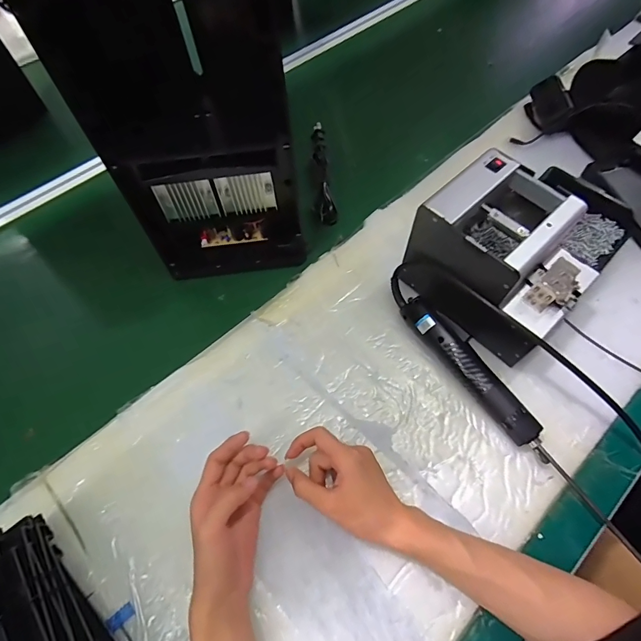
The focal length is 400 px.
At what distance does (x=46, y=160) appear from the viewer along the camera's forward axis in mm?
821

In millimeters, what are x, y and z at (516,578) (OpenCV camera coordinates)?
(167, 220, 343)

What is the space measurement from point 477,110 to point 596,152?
451 millimetres

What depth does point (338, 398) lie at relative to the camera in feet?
1.531

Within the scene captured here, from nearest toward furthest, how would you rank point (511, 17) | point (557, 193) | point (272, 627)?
1. point (272, 627)
2. point (557, 193)
3. point (511, 17)

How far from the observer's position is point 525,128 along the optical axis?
67.0 cm

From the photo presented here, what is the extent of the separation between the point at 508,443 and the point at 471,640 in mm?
186

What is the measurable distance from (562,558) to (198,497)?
35.7cm

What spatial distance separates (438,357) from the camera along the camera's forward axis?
0.476 m

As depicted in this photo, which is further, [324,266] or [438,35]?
[438,35]

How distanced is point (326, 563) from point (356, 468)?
0.361 ft

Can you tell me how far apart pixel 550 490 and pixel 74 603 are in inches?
18.01

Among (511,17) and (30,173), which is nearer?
(30,173)

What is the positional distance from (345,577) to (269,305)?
1.037 feet

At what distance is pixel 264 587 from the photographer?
0.380 metres

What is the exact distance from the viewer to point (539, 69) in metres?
1.145

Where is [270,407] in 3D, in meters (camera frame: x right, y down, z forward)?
(-0.057, 0.100, 0.462)

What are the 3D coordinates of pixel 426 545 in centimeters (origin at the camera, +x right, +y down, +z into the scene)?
(9.3, 19.7, 35.2)

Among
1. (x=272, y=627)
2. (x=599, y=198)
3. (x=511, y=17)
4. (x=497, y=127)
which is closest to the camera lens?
(x=272, y=627)

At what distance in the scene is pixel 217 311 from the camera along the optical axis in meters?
0.563

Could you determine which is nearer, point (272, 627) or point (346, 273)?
point (272, 627)

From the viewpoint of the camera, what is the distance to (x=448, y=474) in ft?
1.398

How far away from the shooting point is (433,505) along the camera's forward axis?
413 mm
